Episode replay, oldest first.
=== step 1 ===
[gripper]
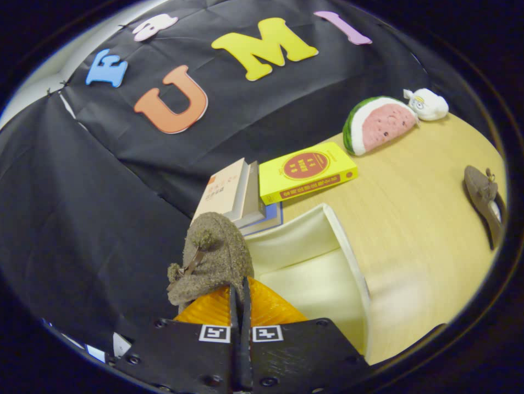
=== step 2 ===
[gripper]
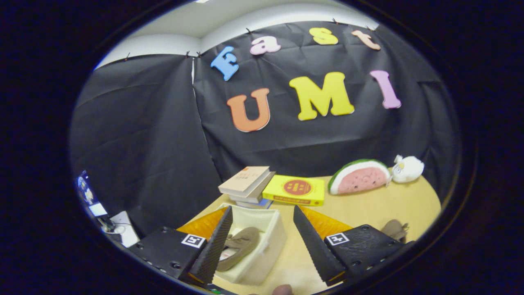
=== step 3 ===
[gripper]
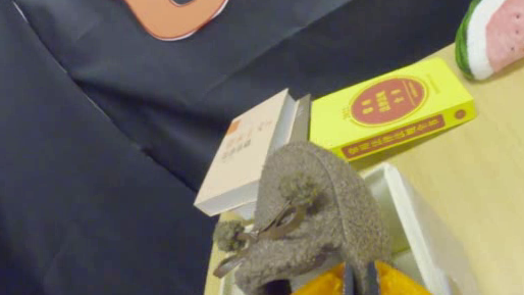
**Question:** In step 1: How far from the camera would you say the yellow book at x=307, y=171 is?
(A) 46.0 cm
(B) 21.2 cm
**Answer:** A

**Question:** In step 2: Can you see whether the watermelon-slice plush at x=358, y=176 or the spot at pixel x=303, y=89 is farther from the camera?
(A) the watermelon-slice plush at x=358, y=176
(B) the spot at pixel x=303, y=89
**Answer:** B

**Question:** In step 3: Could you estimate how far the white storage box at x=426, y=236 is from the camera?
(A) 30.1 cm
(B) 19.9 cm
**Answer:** B

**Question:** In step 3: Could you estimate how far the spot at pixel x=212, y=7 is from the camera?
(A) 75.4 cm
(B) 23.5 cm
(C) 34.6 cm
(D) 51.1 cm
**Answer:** A

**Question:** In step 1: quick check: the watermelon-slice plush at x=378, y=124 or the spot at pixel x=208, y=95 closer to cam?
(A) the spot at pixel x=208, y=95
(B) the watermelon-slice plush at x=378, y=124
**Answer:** B

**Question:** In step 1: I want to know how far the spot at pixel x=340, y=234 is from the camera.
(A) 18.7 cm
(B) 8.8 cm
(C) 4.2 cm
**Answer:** A

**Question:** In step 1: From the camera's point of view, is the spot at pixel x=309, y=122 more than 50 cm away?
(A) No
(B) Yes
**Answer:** B

